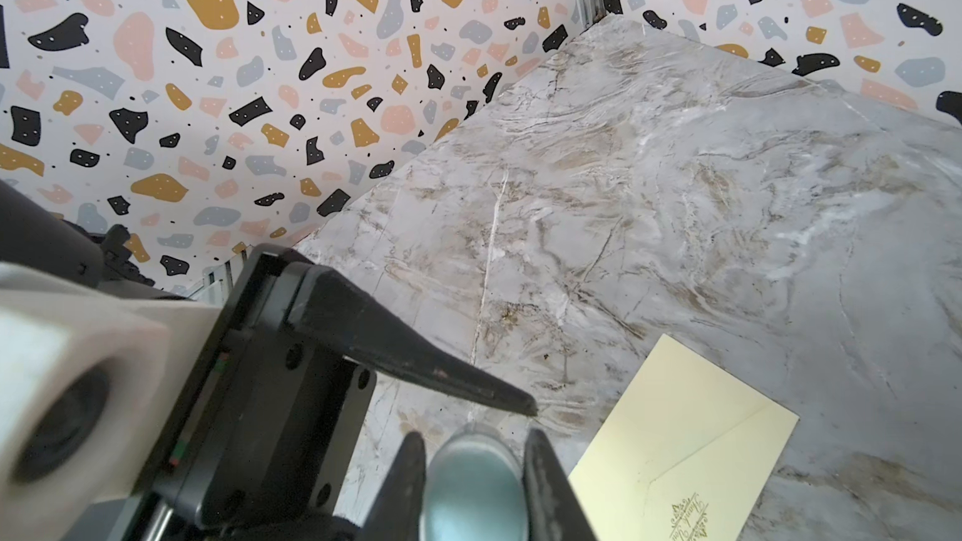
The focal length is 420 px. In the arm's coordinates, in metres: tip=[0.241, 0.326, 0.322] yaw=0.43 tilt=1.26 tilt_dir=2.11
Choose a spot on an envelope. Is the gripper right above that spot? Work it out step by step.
Envelope: pixel (670, 475)
Going straight down, the gripper lands at: (470, 452)
Offset right in the picture ≈ 0.060 m
Offset up in the picture ≈ 0.062 m, after correcting for the viewing angle (in raw pixels, the point is below the landing spot)
Picture right, in the arm's axes = (cos(yaw), sin(yaw)) = (cos(0.43), sin(0.43)) = (0.909, 0.417)
Picture up, in the arm's axes = (-sin(yaw), cos(yaw)) = (-0.417, 0.909)
Move = offset right × picture right + offset up × picture up = 0.060 × (0.909, 0.417) + 0.062 × (-0.417, 0.909) = (0.029, 0.081) m
New position = tip + move = (0.241, 0.326) + (0.029, 0.081) = (0.270, 0.407) m
Length of the move = √(0.029² + 0.081²) = 0.086 m
Lined up (within 0.02 m)? 0.086 ≥ 0.02, so no
